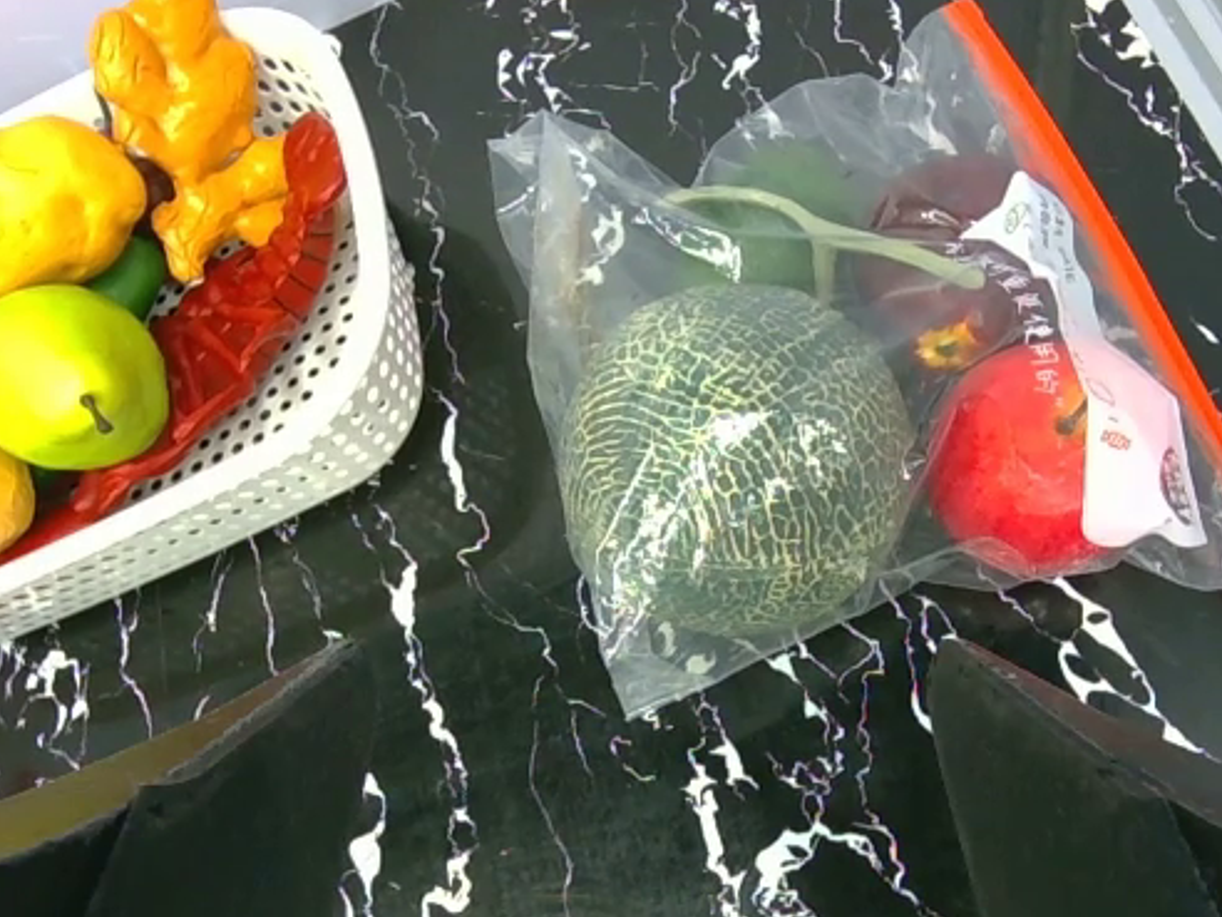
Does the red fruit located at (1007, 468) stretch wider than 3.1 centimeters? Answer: Yep
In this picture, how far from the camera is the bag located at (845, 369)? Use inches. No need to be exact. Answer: 12
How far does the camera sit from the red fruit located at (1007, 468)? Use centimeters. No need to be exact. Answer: 31
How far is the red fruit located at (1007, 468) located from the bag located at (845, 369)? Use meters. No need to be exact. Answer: 0.06
